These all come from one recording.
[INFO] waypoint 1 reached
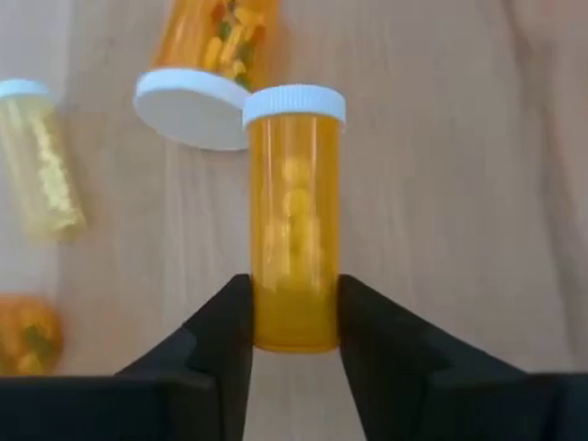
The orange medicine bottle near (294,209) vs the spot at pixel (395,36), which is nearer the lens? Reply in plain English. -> When the orange medicine bottle near (294,209) and the spot at pixel (395,36) are compared by distance to the camera, the closer is the orange medicine bottle near (294,209).
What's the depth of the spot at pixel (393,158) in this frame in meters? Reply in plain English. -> From the look of it, the spot at pixel (393,158) is 0.154 m from the camera.
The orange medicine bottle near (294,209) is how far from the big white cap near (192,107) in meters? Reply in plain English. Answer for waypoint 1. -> Straight-line distance, the big white cap near (192,107) to the orange medicine bottle near (294,209): 0.059 m.
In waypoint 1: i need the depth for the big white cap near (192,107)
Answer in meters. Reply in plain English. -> The z-distance from the camera to the big white cap near (192,107) is 0.129 m.
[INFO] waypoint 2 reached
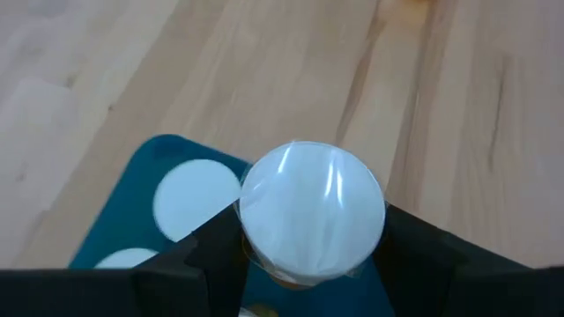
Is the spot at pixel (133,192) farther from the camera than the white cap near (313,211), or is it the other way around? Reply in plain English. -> Comparing how far the spot at pixel (133,192) and the white cap near (313,211) are from the camera, the farther is the spot at pixel (133,192).
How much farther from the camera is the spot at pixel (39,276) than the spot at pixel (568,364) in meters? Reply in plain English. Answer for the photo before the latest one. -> With the spot at pixel (568,364) set to zero depth, the spot at pixel (39,276) sits at 0.021 m.
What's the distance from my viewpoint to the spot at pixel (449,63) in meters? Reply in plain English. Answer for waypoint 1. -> The camera sees the spot at pixel (449,63) at a depth of 0.160 m.
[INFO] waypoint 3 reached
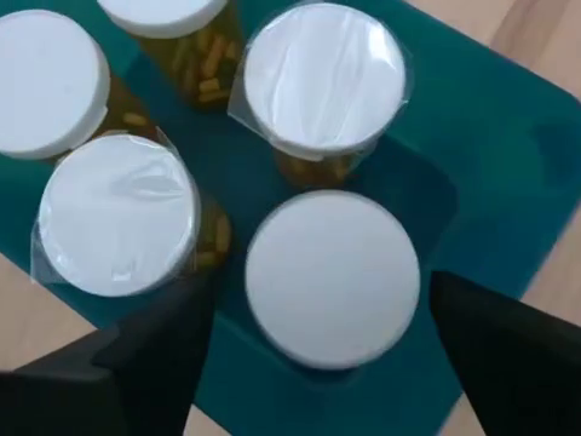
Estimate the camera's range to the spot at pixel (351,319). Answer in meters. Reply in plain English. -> The range from the camera to the spot at pixel (351,319) is 0.096 m.
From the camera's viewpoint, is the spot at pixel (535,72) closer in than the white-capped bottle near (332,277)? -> no
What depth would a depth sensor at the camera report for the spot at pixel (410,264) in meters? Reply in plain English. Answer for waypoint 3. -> The image puts the spot at pixel (410,264) at a depth of 0.098 m.
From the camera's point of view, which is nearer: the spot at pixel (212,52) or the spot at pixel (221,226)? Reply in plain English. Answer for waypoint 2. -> Checking the spot at pixel (212,52) against the spot at pixel (221,226), the one with less depth is the spot at pixel (221,226).
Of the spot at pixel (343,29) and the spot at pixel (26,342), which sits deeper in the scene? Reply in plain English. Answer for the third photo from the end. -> Between the spot at pixel (26,342) and the spot at pixel (343,29), the one that lies farther from the camera is the spot at pixel (343,29).
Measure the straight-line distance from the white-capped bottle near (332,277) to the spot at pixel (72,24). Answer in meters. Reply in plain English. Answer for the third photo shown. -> The direct distance between the white-capped bottle near (332,277) and the spot at pixel (72,24) works out to 0.104 m.
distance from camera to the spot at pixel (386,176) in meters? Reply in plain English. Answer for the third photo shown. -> From the look of it, the spot at pixel (386,176) is 0.175 m from the camera.
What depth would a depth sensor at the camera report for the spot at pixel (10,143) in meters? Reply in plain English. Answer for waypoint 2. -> The spot at pixel (10,143) appears at a camera distance of 0.230 m.
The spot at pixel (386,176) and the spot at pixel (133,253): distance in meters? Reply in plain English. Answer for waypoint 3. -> The spot at pixel (386,176) and the spot at pixel (133,253) are 0.114 m apart.
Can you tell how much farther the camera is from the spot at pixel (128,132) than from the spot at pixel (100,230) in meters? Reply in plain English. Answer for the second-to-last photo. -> With the spot at pixel (100,230) set to zero depth, the spot at pixel (128,132) sits at 0.088 m.
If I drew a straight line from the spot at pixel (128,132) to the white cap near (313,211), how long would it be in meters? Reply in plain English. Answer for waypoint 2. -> A string stretched from the spot at pixel (128,132) to the white cap near (313,211) would measure 0.203 m.
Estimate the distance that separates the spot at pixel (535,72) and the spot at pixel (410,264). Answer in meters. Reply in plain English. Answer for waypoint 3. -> A string stretched from the spot at pixel (535,72) to the spot at pixel (410,264) would measure 0.142 m.
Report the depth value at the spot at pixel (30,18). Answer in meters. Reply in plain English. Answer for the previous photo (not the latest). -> The depth of the spot at pixel (30,18) is 0.273 m.
